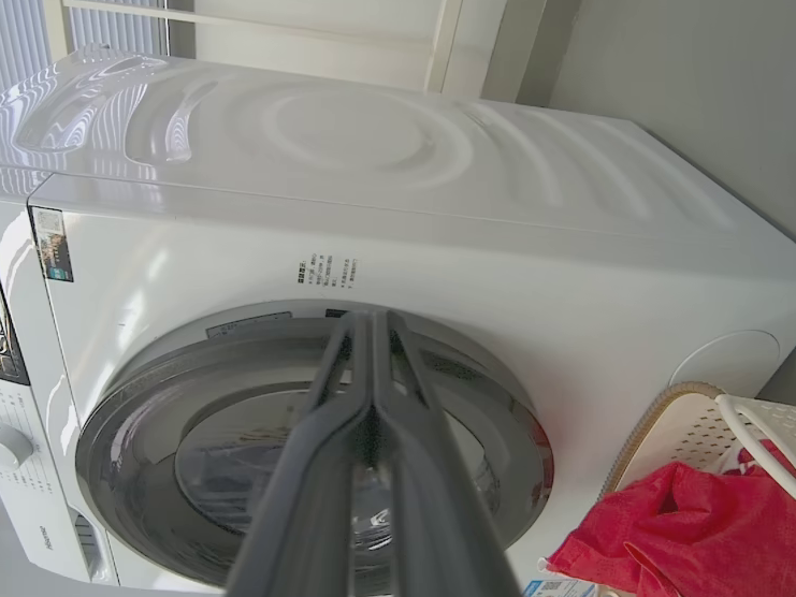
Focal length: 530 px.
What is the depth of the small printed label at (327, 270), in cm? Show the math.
Physical span ≈ 4.9 cm
Opposite edges: (297, 268), (358, 273)
Span in the image = √((358 - 297)² + (273 - 268)²) = 61 px
Depth = focal length × physical span / span in the image = 530 × 4.9 / 61 = 42.6 cm
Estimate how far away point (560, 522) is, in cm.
61.2
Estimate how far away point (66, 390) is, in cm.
50.0
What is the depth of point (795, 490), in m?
0.331
